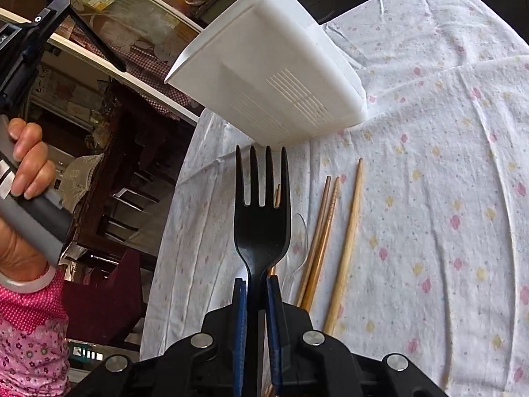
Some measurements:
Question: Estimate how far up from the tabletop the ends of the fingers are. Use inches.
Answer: 3.9 inches

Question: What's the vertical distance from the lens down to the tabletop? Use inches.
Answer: 7.6 inches

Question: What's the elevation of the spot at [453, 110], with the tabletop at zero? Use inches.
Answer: 0.0 inches

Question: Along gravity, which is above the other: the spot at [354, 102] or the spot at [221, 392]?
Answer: the spot at [221, 392]

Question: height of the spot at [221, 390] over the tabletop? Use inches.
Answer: 5.7 inches

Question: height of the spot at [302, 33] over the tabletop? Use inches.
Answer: 4.5 inches

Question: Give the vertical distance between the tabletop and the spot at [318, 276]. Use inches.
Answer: 0.0 inches

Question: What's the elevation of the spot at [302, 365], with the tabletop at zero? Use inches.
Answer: 4.9 inches

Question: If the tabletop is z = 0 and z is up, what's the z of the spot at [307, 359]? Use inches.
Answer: 4.9 inches

